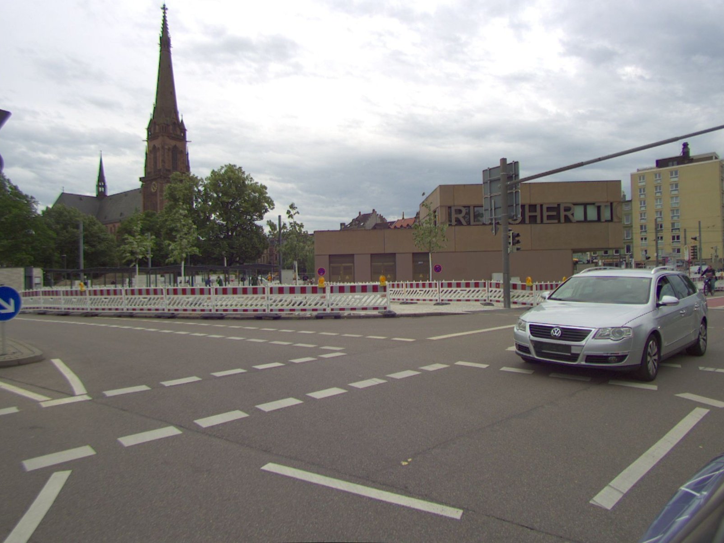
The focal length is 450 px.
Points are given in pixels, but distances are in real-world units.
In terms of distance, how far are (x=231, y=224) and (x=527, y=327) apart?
70.8 m

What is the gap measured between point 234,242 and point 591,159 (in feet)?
207

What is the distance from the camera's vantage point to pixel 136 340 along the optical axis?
9.91 meters

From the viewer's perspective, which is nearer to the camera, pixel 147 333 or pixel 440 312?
pixel 147 333

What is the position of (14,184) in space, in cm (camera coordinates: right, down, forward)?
(-6124, -1469, 7532)

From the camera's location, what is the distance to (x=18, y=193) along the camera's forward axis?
74430 mm

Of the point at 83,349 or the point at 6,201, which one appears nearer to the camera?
the point at 83,349

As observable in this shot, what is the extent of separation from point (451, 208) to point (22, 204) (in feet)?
252

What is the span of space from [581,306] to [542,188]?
2835cm

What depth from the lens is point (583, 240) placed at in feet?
107

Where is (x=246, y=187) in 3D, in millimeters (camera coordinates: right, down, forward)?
(-19034, -13217, 72539)

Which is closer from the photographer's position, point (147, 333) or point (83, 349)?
point (83, 349)

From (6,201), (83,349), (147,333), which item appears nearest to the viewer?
(83,349)

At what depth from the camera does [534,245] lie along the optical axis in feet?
107

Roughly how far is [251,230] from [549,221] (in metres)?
54.6

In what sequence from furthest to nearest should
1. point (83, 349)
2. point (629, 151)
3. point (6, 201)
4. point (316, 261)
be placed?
1. point (6, 201)
2. point (316, 261)
3. point (629, 151)
4. point (83, 349)

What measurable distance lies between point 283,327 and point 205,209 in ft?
218

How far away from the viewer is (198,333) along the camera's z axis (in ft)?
36.5

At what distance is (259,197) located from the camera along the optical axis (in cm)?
7405

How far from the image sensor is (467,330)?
36.3 feet

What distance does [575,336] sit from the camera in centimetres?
625

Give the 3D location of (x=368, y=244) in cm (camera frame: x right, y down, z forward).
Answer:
(41, -188, 3222)

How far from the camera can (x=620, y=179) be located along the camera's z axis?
3279 centimetres
